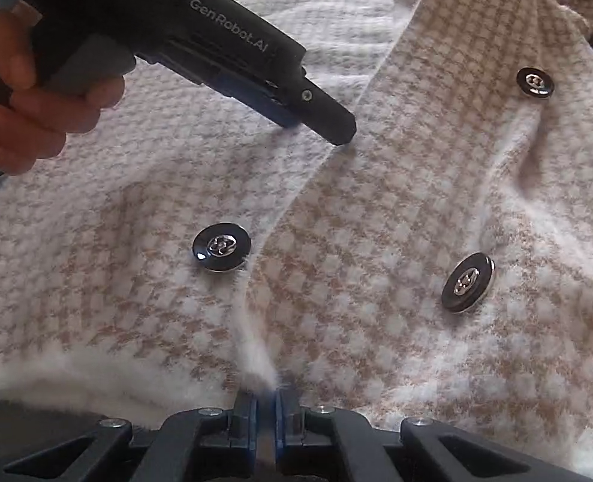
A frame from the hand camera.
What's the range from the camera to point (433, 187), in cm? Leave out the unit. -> 20.3
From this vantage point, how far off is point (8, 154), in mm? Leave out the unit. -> 195
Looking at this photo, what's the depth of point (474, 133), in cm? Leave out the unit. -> 23.5
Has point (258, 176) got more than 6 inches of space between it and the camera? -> Yes
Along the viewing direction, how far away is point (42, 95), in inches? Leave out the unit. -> 7.3
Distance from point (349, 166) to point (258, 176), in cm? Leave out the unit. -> 6.3
